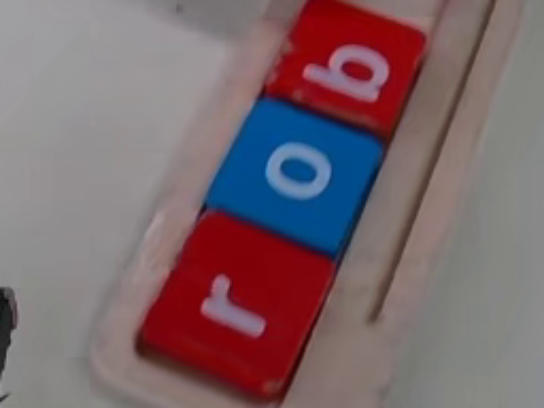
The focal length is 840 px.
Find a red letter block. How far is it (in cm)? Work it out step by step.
Pixel: (349, 62)
Opposite edges: (288, 40), (408, 88)
Size in the image = sqrt((408 - 288)^2 + (88 - 40)^2) = 129 px
True size ≈ 3.1 cm
Depth = focal length * true size / size in the image = 840 * 3.1 / 129 = 20.2 cm
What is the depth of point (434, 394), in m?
0.17
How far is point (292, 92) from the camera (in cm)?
19.4
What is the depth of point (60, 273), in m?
0.18
